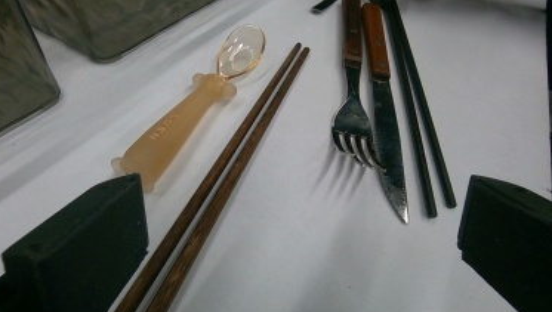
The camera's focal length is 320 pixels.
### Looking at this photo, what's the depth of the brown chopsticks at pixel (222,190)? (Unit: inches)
Around 5.9 inches.

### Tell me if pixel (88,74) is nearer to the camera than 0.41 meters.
yes

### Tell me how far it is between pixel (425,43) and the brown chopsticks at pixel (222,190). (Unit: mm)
That's roughly 221 millimeters.

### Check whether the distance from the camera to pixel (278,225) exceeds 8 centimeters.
yes

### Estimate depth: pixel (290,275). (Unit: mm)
Looks like 131 millimeters.

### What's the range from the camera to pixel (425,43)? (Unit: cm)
About 27.0 centimeters from the camera.

